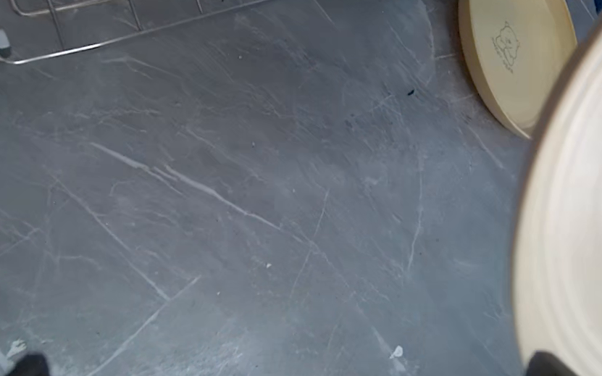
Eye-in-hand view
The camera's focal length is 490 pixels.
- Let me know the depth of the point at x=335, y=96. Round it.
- It's roughly 35 centimeters from the lens.
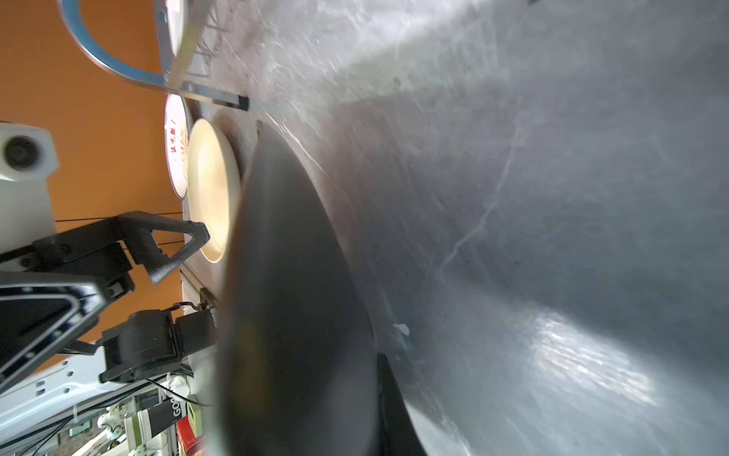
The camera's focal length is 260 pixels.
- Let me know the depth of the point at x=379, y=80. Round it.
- It's roughly 18 centimeters from the lens.
